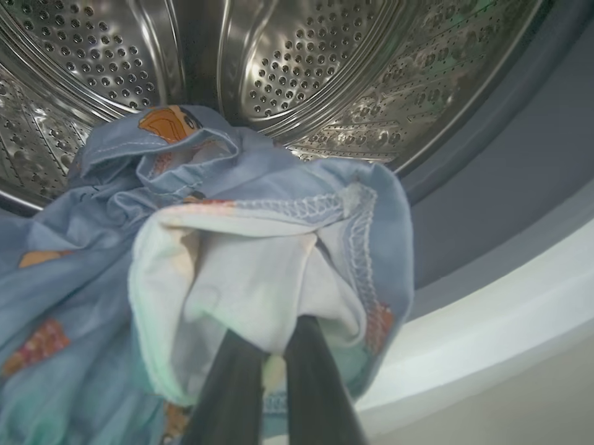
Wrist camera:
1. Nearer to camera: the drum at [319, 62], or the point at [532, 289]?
Looking at the drum at [319, 62] and the point at [532, 289], the camera sits closer to the point at [532, 289].
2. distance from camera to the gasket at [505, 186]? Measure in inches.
From where the picture was taken, the gasket at [505, 186] is about 5.2 in away.
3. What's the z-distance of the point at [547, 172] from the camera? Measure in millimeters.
The camera is separated from the point at [547, 172] by 120 mm.
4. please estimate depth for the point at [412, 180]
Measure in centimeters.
In camera coordinates, the point at [412, 180] has a depth of 17.4 cm.
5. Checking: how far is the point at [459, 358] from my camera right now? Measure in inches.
The point at [459, 358] appears at a camera distance of 7.9 in.
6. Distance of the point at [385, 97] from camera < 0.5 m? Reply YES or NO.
YES
